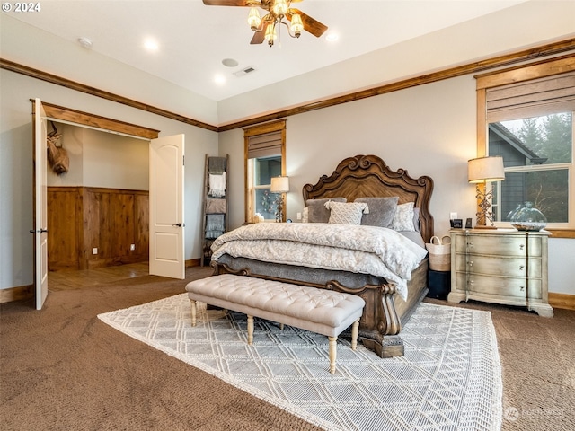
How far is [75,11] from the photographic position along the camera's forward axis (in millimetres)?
3355

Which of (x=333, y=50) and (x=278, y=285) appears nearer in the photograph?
(x=278, y=285)

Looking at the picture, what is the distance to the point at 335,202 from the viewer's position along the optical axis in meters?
3.92

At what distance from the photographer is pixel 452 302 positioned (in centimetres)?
330

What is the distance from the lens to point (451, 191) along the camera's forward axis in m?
3.75

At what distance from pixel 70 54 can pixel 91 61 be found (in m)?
0.26

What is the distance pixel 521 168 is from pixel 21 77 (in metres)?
6.33

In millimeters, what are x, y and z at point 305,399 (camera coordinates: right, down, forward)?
(96, 1005, 1544)

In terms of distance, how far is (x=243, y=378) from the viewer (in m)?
1.75

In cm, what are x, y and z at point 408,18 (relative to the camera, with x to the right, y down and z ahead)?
(150, -244, 349)

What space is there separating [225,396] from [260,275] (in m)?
1.26

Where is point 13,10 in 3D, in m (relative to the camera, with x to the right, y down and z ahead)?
(-3.26, -2.45, 3.37)

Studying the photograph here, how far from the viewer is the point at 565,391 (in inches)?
63.0

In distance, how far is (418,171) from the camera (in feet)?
13.2

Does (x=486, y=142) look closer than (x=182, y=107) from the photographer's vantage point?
Yes

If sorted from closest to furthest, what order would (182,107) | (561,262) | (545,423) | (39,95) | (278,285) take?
1. (545,423)
2. (278,285)
3. (561,262)
4. (39,95)
5. (182,107)

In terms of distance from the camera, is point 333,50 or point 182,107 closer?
point 333,50

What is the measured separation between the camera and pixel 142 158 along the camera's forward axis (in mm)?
6719

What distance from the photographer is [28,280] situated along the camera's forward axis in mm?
3615

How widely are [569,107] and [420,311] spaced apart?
9.19ft

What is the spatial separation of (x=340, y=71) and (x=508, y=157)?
8.89 ft

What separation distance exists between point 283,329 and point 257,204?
374 cm

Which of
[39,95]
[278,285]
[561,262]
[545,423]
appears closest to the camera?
[545,423]
